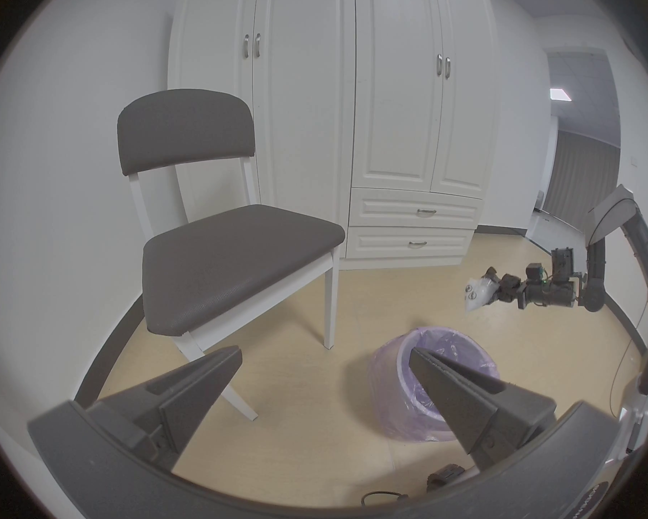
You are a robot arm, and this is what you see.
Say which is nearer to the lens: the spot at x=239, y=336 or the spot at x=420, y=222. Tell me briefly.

The spot at x=239, y=336, I think.

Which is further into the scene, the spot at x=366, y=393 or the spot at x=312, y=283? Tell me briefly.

Probably the spot at x=312, y=283.

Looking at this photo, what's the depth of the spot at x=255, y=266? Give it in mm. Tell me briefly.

Around 267 millimeters.

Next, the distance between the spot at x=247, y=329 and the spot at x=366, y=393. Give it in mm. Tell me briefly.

Around 488 millimeters.

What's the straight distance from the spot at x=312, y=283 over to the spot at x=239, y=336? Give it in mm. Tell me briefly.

Just about 425 millimeters.

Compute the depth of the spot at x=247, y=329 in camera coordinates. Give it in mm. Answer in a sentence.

I'd estimate 674 millimeters.

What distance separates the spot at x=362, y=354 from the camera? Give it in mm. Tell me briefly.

Roughly 596 millimeters.

